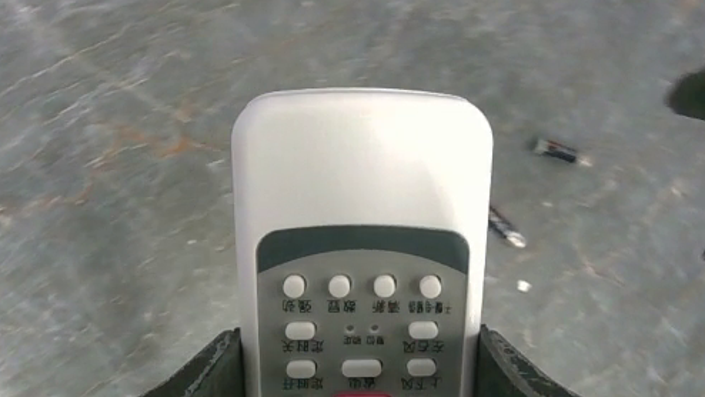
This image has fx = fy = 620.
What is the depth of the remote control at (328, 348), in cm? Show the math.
Actual size ≈ 5.1 cm
Opposite edges: (243, 348), (477, 348)
Size in the image = 477 - 243 = 234 px
Distance from the camera = focal length × actual size / size in the image = 620 × 5.1 / 234 = 13.5 cm
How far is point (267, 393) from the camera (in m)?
0.136
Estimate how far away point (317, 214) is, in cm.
12.5
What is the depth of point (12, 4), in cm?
25.9
